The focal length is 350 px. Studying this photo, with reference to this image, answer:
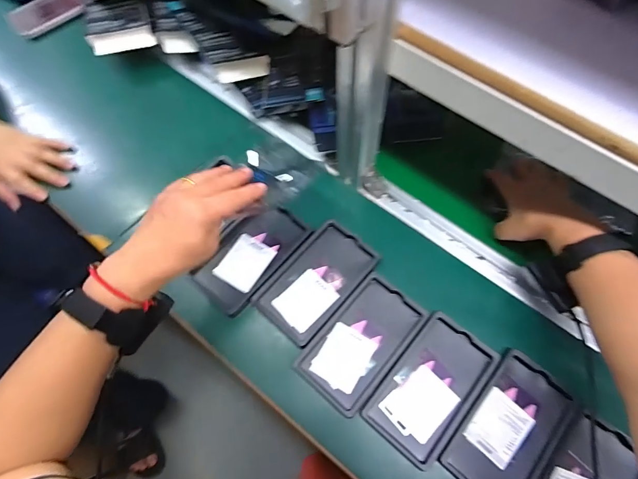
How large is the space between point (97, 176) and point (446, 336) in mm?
574

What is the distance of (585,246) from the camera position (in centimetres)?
37.2

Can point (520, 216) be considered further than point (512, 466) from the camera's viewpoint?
Yes

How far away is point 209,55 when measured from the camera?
57.6 centimetres

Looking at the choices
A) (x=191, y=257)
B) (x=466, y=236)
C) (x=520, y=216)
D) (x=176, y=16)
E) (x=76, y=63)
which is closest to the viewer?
(x=191, y=257)

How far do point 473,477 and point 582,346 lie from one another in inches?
7.90

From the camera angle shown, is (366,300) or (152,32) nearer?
(366,300)

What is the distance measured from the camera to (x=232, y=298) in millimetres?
459

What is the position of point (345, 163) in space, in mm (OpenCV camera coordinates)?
(38, -105, 498)

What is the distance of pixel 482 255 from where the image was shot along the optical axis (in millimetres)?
486

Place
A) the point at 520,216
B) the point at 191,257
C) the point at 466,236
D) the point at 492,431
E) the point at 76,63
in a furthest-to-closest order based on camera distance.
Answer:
the point at 76,63 > the point at 466,236 > the point at 520,216 > the point at 492,431 > the point at 191,257

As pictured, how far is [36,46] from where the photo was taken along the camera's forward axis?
686 mm

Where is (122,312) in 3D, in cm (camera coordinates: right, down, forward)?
(-17.7, 6.7, 32.4)

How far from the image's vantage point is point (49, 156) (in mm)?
546

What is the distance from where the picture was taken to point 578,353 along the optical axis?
40.4 centimetres

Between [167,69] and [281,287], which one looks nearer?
[281,287]

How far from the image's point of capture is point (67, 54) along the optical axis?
0.70 meters

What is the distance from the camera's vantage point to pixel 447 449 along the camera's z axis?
1.240ft

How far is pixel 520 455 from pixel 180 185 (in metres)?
0.47

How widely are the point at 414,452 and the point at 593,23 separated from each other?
0.47 metres

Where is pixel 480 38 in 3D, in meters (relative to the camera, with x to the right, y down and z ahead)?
(0.161, -0.198, 0.356)

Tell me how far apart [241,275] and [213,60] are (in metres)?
0.34

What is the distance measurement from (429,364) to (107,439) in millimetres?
957
